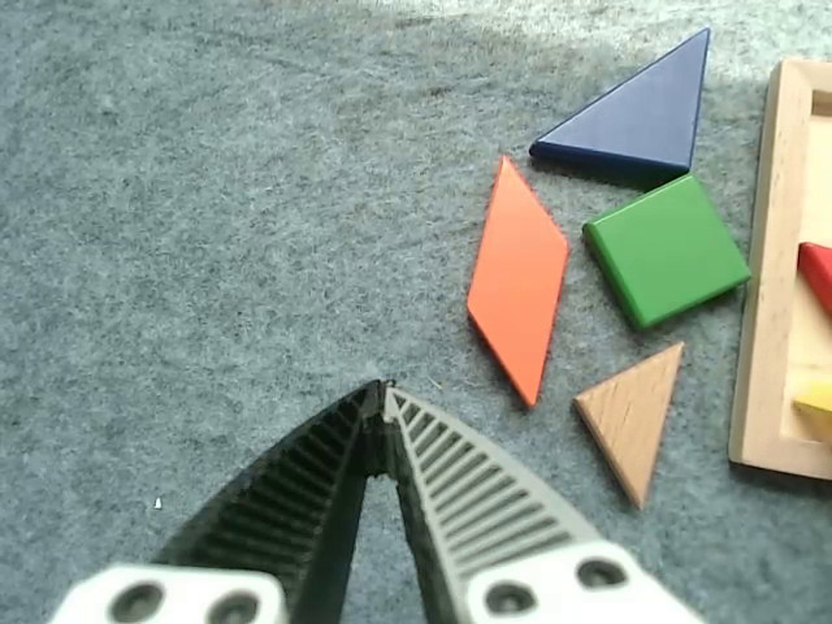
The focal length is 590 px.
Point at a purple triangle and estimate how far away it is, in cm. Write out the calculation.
Position in the image: (636, 116)
Edges: (616, 86), (676, 177)
Apparent size = √((676 - 616)² + (177 - 86)²) = 109 px
Real size ≈ 3.3 cm
Distance from the camera = focal length × real size / apparent size = 590 × 3.3 / 109 = 17.9 cm
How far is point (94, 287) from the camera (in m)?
0.191
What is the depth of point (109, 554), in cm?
17.6
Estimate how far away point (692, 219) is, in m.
0.170
